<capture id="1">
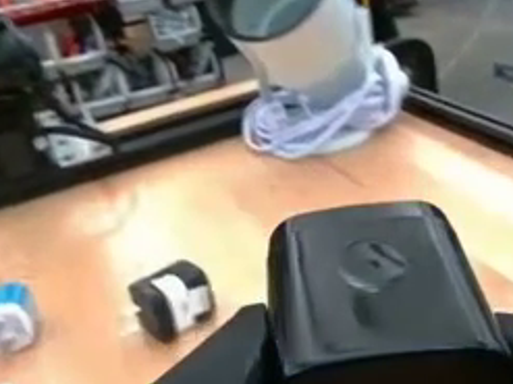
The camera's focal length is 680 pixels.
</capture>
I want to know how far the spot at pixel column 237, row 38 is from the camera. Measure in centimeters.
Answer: About 53.5 centimeters.
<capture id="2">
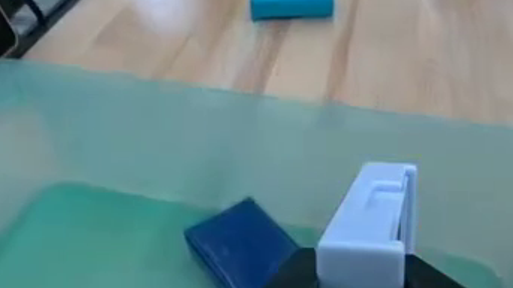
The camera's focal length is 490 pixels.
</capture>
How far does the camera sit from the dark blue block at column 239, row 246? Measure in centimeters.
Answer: About 20.3 centimeters.
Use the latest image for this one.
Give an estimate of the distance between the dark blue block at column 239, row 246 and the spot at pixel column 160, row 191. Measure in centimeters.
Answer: About 6.4 centimeters.
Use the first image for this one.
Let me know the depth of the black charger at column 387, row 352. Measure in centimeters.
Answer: About 8.2 centimeters.
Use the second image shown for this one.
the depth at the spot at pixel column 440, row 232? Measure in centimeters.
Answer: About 20.2 centimeters.
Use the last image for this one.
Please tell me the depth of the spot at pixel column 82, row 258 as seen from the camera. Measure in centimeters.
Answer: About 22.7 centimeters.
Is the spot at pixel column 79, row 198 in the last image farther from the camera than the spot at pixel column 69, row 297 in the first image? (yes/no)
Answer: No.
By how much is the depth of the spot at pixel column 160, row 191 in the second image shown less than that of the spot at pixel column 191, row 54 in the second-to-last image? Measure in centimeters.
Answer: 200.2 centimeters.
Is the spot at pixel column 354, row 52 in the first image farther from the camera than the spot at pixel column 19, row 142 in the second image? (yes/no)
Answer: Yes.
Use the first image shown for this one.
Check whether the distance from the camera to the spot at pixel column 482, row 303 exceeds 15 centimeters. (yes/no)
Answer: No.
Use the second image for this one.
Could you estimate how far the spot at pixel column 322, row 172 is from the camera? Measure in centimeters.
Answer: About 20.3 centimeters.
